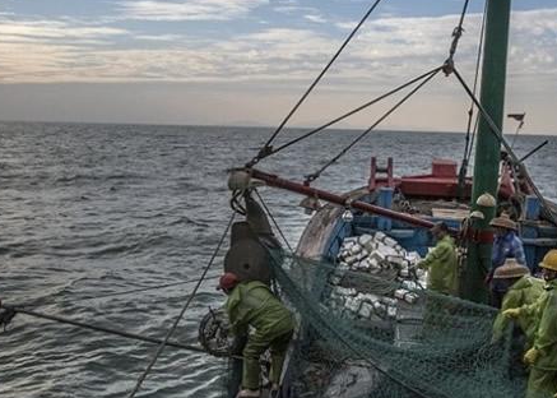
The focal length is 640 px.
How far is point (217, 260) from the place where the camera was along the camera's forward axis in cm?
2125

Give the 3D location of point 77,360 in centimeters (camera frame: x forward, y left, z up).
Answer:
(1213, 373, -299)

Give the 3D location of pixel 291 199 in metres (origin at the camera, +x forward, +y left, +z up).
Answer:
(36.81, -0.75, -0.03)

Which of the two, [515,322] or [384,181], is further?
[384,181]

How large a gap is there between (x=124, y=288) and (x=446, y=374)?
508 inches

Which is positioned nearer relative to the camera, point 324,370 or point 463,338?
point 463,338

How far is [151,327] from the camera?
13801 millimetres

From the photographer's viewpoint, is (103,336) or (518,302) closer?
(518,302)

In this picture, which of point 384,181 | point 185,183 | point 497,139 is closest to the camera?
point 497,139

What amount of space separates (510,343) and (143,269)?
14.9 metres

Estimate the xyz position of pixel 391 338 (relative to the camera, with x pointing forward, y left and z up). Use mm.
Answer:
(6468, -1152, -1413)

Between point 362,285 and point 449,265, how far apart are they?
5.33 feet

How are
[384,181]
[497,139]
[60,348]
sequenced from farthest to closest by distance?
[384,181] > [60,348] > [497,139]

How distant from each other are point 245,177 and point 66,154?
78.6 meters

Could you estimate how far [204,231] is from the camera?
2669 cm

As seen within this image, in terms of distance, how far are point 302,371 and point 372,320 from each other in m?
1.11

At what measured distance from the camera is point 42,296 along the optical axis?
1623 centimetres

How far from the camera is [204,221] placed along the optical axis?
2962 cm

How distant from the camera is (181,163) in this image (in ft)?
234

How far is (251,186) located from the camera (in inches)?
256

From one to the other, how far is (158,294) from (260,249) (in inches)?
426

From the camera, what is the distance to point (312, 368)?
23.8ft

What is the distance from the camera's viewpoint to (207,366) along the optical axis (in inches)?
470
